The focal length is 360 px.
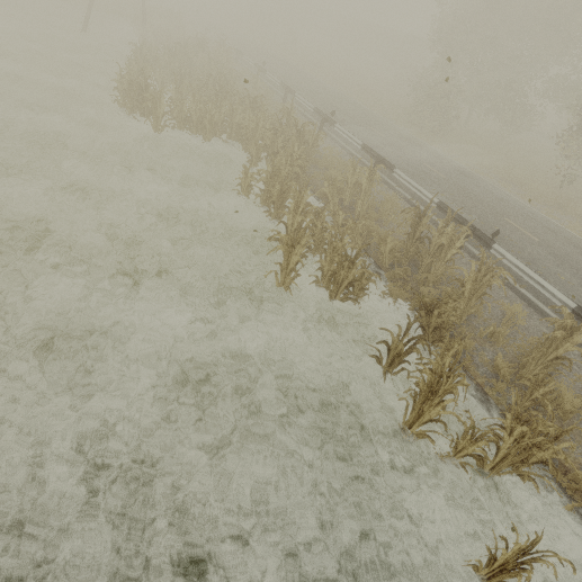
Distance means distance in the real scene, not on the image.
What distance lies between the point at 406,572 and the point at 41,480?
186 inches

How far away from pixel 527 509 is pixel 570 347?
278 centimetres

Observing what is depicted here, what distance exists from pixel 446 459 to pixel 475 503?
696 mm

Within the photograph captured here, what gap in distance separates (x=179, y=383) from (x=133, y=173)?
786 centimetres

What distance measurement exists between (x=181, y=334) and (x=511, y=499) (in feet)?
20.3

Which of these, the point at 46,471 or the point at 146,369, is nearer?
the point at 46,471

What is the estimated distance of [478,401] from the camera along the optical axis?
704cm

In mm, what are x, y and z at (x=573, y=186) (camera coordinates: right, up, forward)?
(17203, 6420, 21650)

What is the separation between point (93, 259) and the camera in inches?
307

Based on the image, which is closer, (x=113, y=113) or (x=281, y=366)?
(x=281, y=366)

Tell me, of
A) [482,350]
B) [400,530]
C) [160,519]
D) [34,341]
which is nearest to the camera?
[160,519]

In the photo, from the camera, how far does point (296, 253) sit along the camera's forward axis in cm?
757

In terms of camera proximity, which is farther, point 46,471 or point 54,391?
point 54,391

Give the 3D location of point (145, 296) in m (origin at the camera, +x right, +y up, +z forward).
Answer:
(-2.95, -0.10, 7.34)

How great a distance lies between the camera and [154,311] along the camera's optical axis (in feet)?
23.3

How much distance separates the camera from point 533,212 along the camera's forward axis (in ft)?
51.7

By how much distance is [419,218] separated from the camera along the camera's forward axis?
8738 mm

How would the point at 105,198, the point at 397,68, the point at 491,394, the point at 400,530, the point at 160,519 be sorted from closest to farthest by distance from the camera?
the point at 160,519
the point at 400,530
the point at 491,394
the point at 105,198
the point at 397,68

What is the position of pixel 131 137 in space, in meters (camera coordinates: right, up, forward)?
(-5.89, 5.67, 13.04)

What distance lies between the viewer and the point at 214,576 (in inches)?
167

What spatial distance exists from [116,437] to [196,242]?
522 centimetres
